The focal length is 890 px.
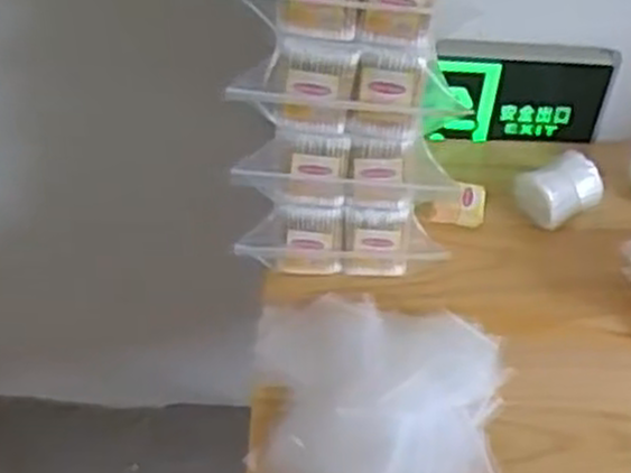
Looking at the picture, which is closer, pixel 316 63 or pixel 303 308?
pixel 316 63

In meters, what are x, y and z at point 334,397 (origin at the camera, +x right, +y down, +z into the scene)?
(0.014, 0.122, 0.674)

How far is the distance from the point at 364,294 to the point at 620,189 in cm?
31.1

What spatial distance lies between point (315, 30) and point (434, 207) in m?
0.245

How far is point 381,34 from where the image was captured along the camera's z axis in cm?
66.1

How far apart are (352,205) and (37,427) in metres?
0.715

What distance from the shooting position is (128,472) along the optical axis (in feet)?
4.074

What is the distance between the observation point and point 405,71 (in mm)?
671

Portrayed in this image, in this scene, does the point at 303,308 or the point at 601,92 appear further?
the point at 601,92

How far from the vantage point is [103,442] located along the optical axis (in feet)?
4.118

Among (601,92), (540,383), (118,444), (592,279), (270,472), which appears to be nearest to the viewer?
(270,472)

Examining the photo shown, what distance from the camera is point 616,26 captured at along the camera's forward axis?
0.912 meters

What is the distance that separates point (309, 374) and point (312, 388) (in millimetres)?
13

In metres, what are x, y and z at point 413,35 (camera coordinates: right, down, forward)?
(0.072, -0.149, 0.658)

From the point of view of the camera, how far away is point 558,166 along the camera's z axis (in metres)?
0.841

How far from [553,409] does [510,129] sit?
0.345m

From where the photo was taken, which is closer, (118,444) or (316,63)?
(316,63)

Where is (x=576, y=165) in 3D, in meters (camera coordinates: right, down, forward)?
(0.249, -0.068, 0.846)

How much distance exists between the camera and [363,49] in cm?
66.5

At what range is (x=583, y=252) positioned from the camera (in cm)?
81.8

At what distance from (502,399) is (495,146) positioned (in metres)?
0.372

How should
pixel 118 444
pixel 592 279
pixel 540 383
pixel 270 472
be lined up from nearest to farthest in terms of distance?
pixel 270 472 → pixel 540 383 → pixel 592 279 → pixel 118 444

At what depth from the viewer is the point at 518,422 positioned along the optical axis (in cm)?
68.6
